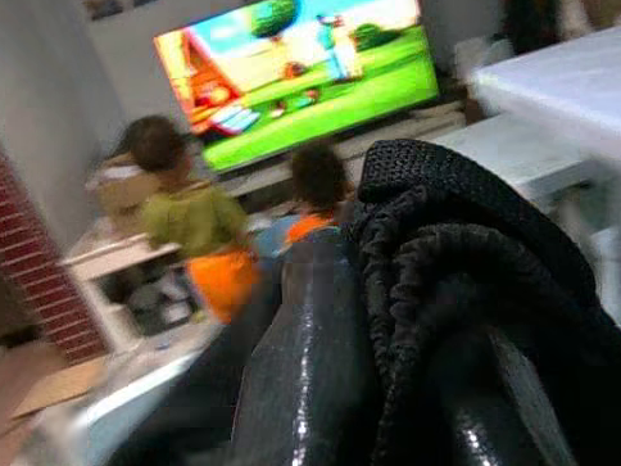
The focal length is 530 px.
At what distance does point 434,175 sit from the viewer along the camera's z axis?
0.074 m

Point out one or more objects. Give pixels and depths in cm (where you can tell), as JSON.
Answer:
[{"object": "television", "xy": [309, 55]}, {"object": "bunched black garment", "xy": [486, 262], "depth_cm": 6.9}]

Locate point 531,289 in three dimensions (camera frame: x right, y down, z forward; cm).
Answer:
(3.1, 0.8, 7.1)

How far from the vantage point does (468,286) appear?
6.8 cm

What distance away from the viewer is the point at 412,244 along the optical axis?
6.7cm

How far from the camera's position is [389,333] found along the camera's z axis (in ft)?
0.205

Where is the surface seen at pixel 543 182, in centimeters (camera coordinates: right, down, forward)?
(46.4, -9.9, 100.1)

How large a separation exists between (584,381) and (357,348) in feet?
0.155

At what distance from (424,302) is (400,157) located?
2.4cm

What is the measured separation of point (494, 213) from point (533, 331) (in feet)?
0.058

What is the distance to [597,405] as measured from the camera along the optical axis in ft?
0.283

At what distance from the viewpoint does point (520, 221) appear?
0.074 m

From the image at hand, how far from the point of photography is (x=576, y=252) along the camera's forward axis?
7.7cm

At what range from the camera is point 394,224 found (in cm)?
7.1
